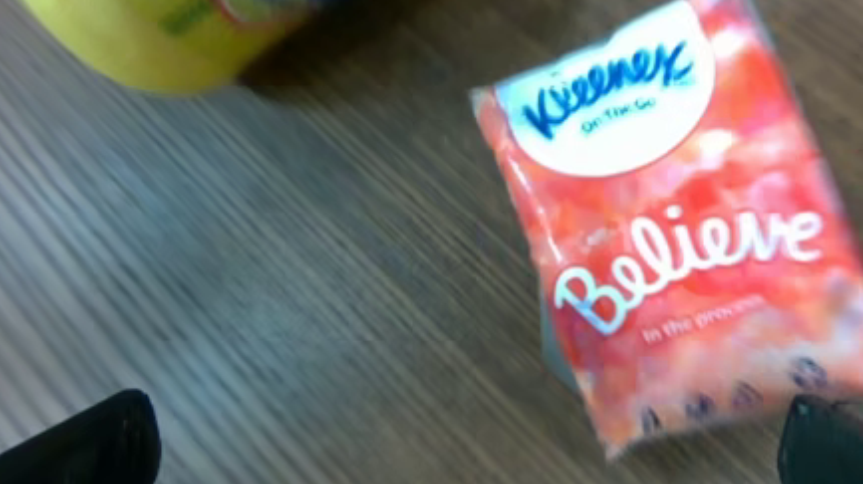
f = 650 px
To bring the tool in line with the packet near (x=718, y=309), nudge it right.
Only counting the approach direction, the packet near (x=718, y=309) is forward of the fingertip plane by 0.014 m.
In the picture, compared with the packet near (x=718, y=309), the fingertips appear lower.
